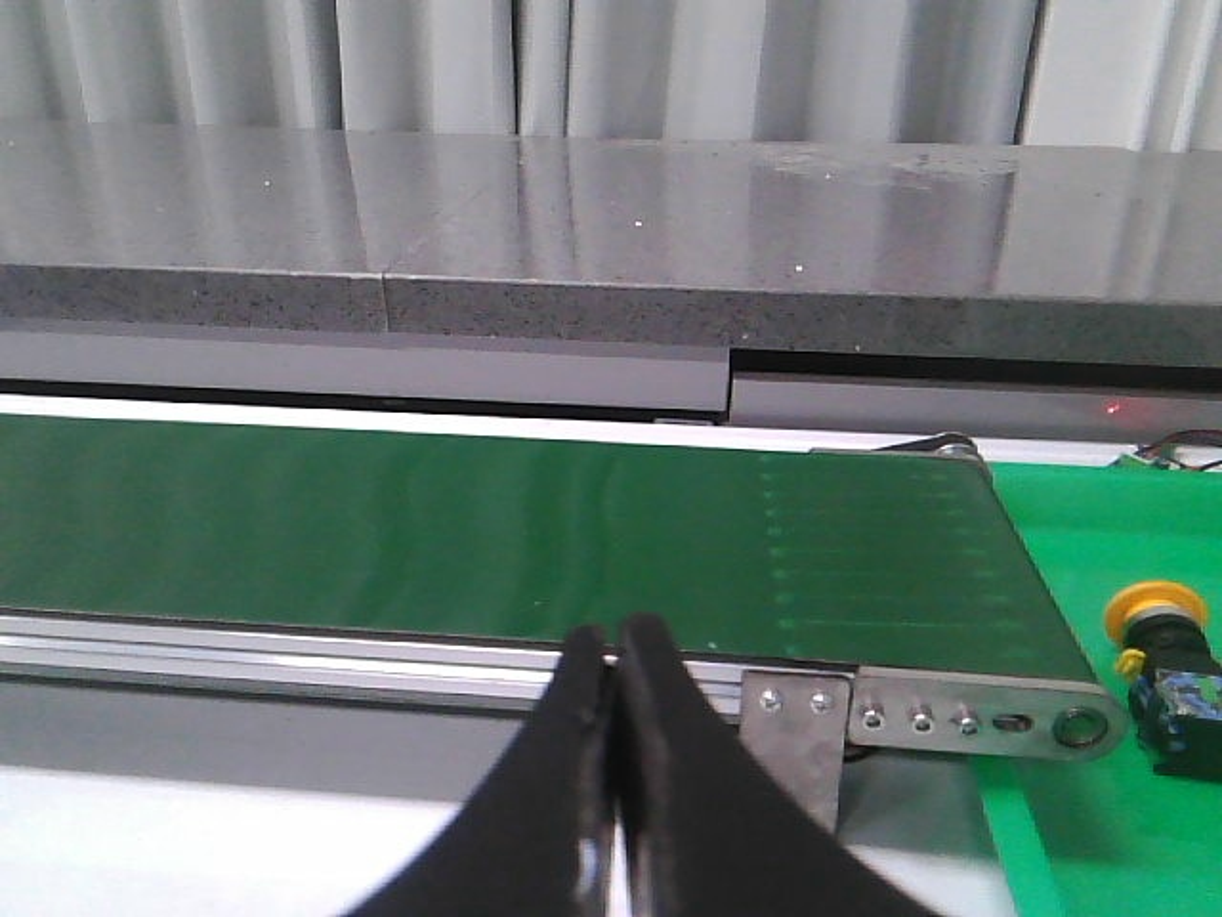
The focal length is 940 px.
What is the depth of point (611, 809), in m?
0.082
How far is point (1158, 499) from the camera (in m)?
0.488
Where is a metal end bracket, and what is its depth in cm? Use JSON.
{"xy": [955, 713], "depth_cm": 29.0}
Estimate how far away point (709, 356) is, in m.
0.606
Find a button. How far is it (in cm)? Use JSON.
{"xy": [1165, 656], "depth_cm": 36.2}
